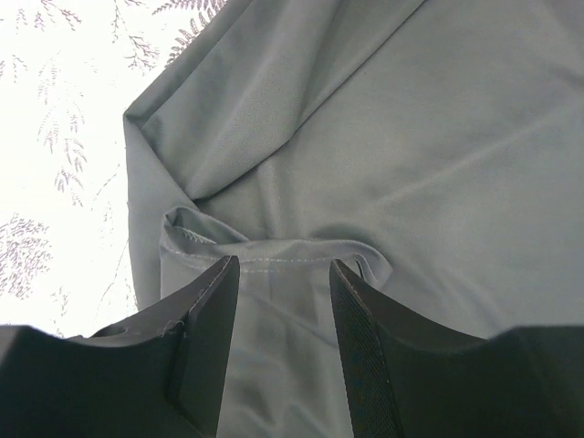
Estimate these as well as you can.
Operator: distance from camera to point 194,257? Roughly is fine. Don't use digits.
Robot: Eight inches.
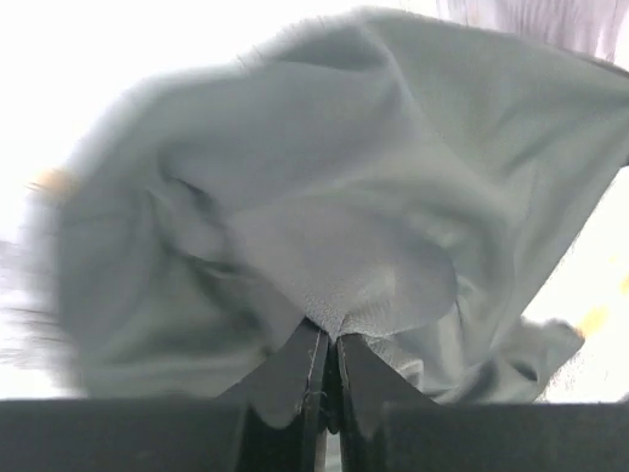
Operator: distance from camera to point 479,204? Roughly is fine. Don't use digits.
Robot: Nine inches.
